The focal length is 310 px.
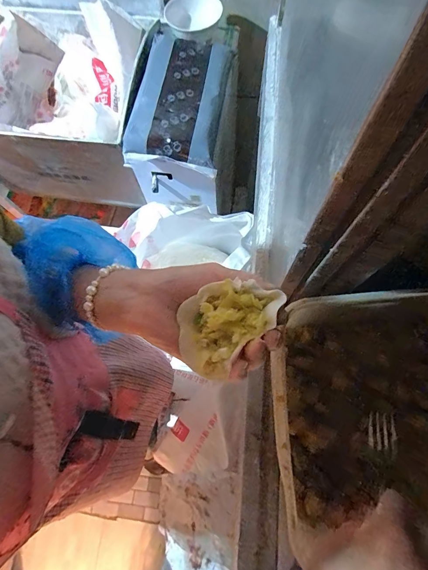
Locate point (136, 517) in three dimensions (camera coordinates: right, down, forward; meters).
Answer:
(-0.283, 0.855, 1.146)

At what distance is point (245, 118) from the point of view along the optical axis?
111.5cm

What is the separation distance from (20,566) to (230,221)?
1.37 metres

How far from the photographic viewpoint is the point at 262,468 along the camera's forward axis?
33.2cm

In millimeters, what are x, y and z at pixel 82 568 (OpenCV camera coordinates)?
(-452, 975, 1073)

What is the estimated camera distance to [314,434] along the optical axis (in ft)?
1.00

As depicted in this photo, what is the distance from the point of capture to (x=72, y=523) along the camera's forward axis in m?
1.16

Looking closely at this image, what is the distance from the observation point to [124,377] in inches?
21.62

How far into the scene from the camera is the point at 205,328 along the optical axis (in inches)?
9.83

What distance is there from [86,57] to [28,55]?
0.19 metres

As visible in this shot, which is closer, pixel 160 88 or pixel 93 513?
pixel 160 88

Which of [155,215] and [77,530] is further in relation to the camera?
[77,530]

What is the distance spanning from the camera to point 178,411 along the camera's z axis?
958 millimetres

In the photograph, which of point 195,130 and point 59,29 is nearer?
point 195,130

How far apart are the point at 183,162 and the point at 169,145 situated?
0.04 m

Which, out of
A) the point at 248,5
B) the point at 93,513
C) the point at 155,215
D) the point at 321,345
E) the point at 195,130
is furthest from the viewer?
the point at 93,513

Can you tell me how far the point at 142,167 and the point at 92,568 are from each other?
132.2 cm

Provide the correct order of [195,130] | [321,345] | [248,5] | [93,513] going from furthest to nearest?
[93,513] > [248,5] > [195,130] > [321,345]

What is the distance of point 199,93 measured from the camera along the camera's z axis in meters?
0.66

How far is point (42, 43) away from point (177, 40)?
17.15 inches

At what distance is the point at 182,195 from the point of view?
2.658ft

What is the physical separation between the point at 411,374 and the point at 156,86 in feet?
2.37

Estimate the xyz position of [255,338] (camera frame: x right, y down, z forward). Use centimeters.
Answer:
(3.0, 3.9, 22.8)
